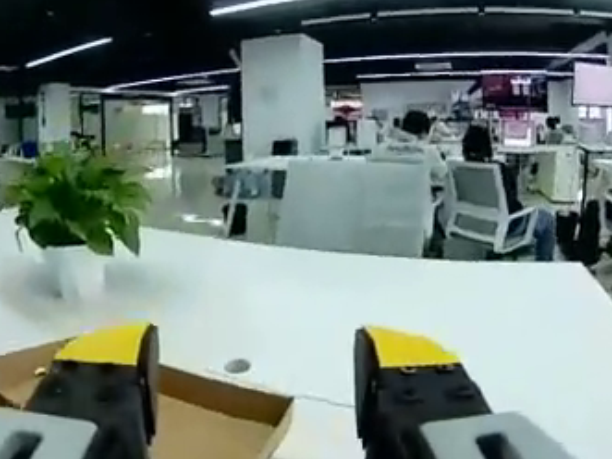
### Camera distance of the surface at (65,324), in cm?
I'd say 64.2 centimetres.

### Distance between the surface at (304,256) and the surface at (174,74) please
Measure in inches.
Approximately 181.7 inches.

